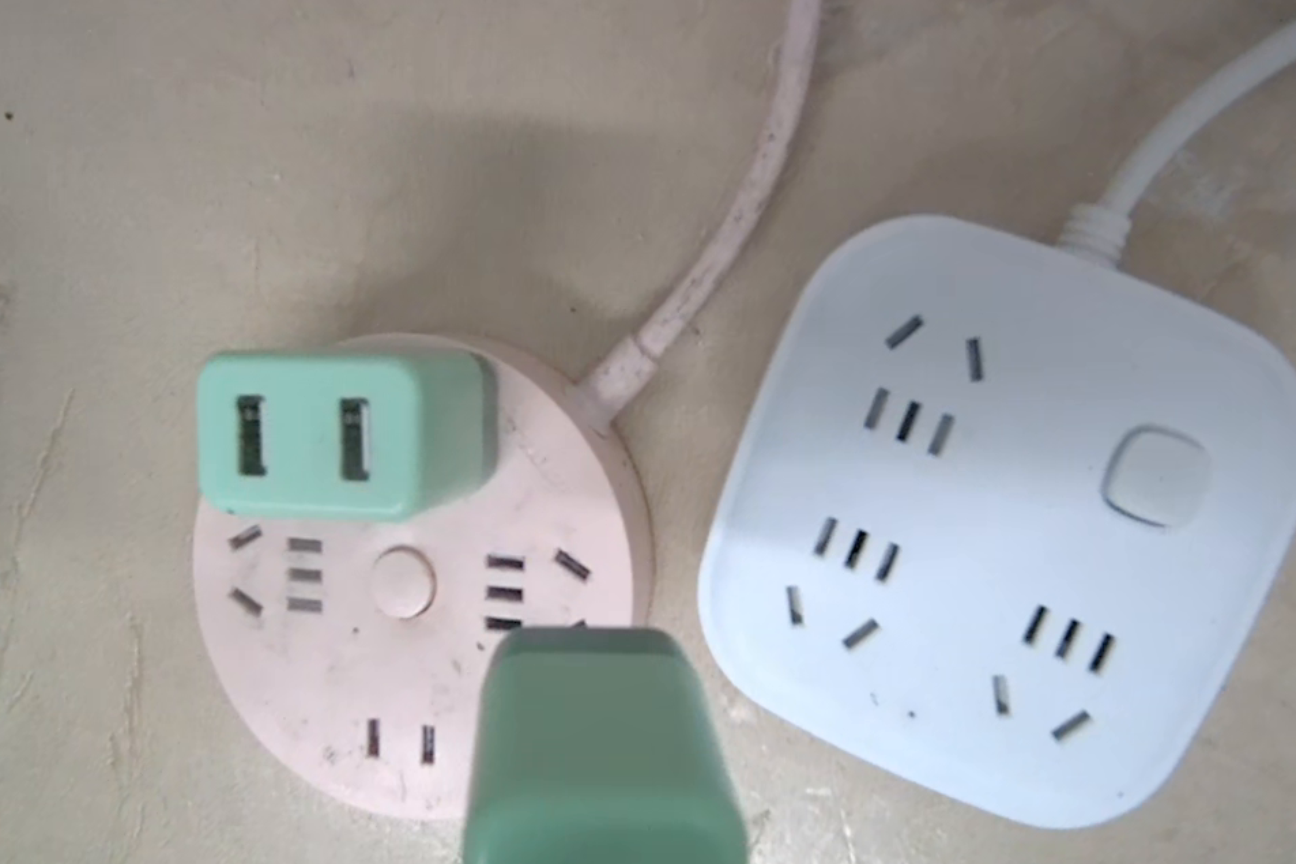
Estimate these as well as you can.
Input: If the robot shifts sideways to the camera's left, does it go away from or toward the round pink power strip?
Output: toward
Input: Tapping the white adapter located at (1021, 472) on its right edge sends it which way, toward the centre or away from the centre of the image?
Output: toward the centre
Input: A puck slides from the round pink power strip horizontally toward the right border of the image. Will it go over the image's central vertical line?
Output: yes
Input: After the green plug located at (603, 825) and the white adapter trade places, the white adapter ends up on which side of where it started in the image, left or right?
Output: left
